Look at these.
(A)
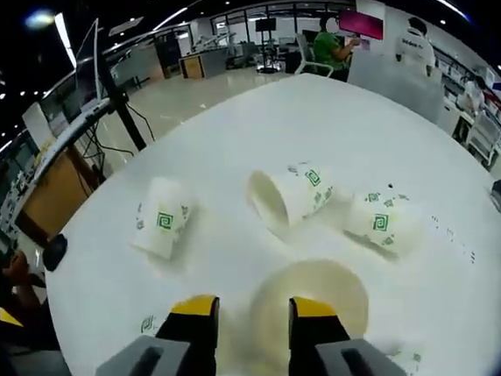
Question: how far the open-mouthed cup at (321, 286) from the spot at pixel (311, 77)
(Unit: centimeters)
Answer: 80.9 cm

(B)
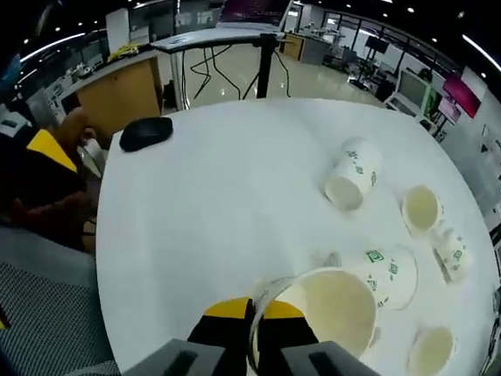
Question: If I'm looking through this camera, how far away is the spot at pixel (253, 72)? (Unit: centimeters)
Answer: 262.1 cm

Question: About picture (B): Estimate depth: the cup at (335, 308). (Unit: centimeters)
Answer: 10.7 cm

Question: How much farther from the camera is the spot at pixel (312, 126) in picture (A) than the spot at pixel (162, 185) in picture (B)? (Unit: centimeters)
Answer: 14.6 cm

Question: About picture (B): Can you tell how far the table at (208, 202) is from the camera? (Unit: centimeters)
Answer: 20.9 cm

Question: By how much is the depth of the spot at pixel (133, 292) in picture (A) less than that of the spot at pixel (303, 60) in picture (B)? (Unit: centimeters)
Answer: 334.0 cm

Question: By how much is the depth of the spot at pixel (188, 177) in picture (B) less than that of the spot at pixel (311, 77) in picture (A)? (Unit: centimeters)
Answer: 44.2 cm

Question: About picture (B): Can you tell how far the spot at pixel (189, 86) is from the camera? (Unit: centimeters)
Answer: 214.3 cm

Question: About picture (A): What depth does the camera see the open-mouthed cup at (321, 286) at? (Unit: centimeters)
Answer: 14.8 cm

